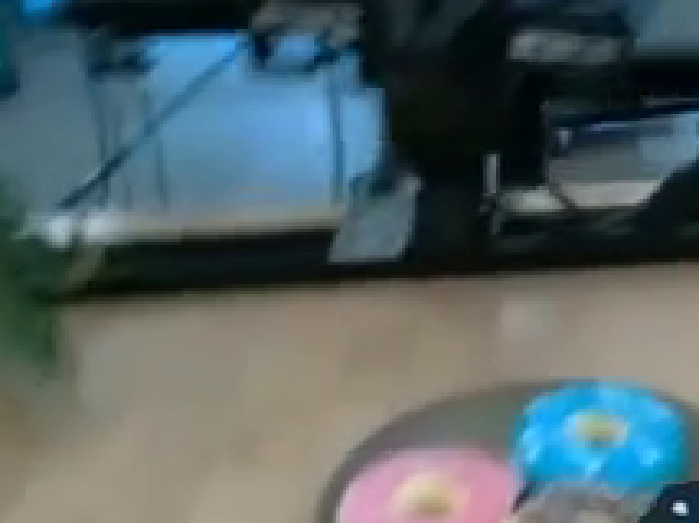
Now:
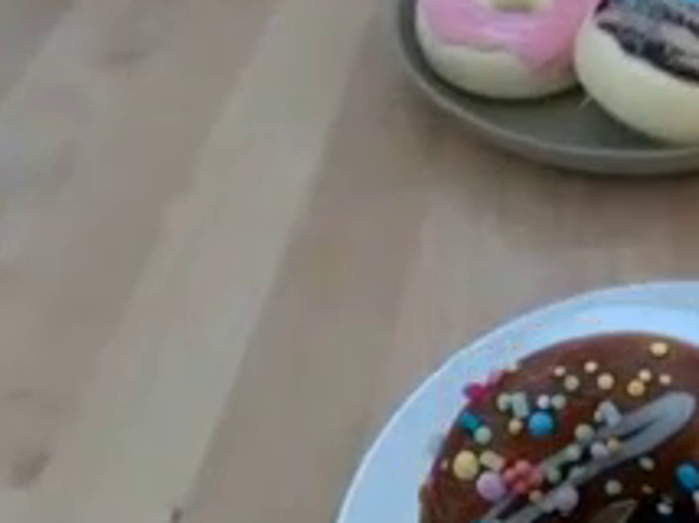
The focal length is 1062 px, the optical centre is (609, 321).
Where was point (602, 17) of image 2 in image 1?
[518, 515]
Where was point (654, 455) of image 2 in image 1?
moved
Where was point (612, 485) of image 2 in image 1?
moved
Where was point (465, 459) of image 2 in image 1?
out of view
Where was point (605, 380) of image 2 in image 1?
moved
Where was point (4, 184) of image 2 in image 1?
out of view
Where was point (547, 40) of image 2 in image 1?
out of view
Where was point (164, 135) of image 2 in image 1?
out of view
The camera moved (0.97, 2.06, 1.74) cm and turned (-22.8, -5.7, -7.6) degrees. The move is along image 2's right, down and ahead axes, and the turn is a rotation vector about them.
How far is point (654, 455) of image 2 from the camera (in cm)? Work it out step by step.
Same point in image 1: it moved, so can't triangulate
Estimated depth: about 9.5 cm
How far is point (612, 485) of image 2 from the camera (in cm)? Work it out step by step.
Same point in image 1: it moved, so can't triangulate
Estimated depth: about 9.5 cm
